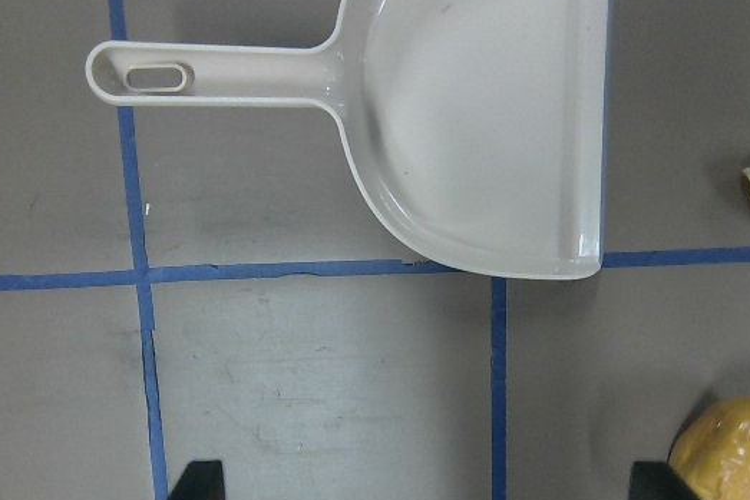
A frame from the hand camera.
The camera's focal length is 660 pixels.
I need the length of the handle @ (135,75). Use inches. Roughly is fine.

6

